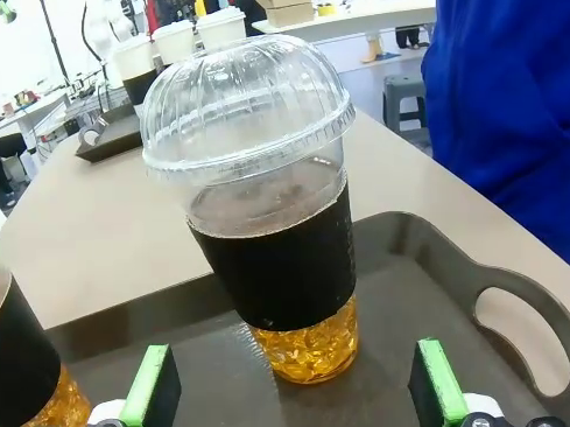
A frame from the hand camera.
Operator: How far from the camera would you say the spot at pixel (523, 252) is, in mm?
Robot: about 284 millimetres
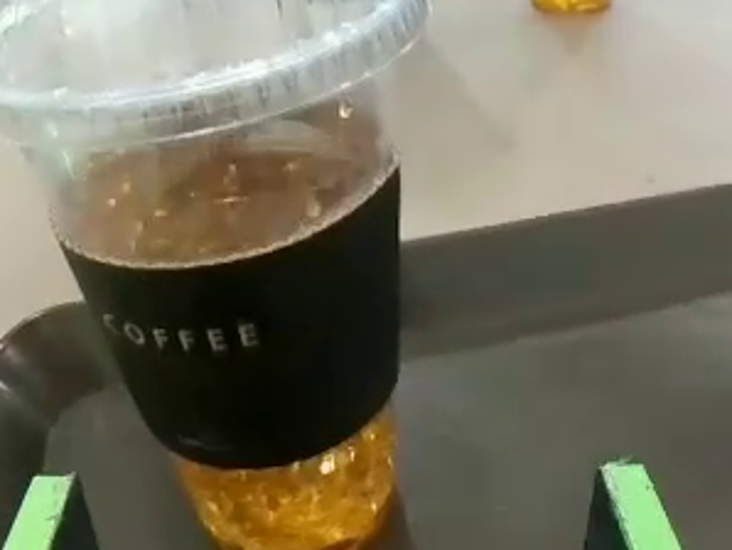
Operator: How far from the camera would you say the spot at pixel (254, 313) is, in mm?
Robot: about 164 millimetres
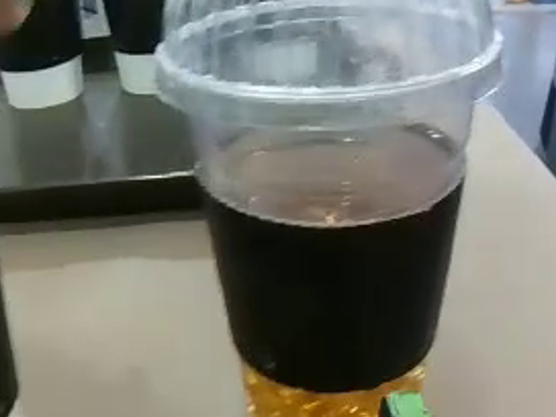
Operator: How far from the camera would you say the spot at pixel (225, 105) is, in mm?
Robot: about 164 millimetres
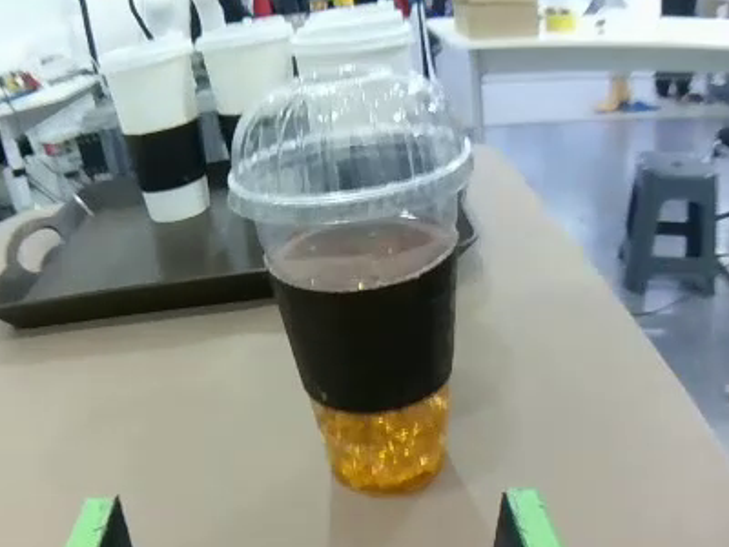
Operator: How far from the camera would you say the spot at pixel (274, 319) is, in mm?
Robot: about 442 millimetres
